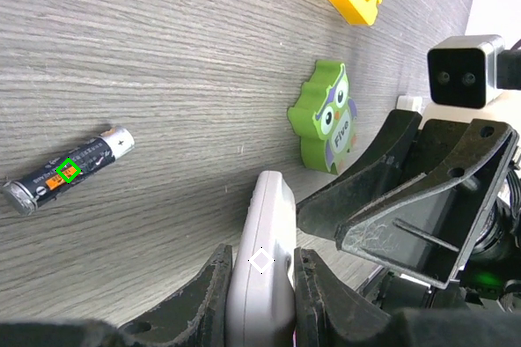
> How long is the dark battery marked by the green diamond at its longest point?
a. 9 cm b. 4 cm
b
